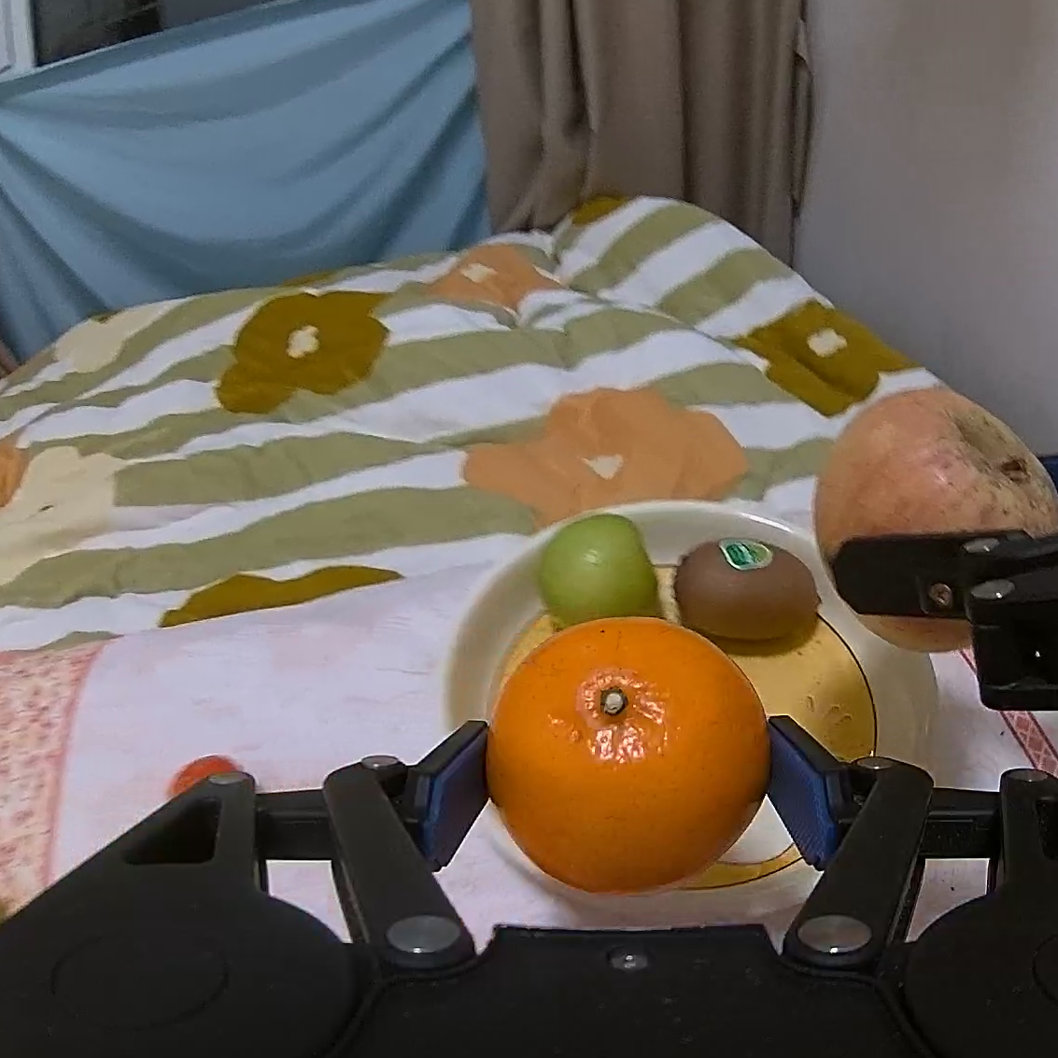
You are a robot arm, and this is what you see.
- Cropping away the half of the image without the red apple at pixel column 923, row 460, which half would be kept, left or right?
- Right
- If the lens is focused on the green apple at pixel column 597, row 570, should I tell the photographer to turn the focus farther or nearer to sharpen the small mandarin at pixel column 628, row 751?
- Nearer
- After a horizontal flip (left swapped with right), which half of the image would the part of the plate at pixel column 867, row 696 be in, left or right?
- Left
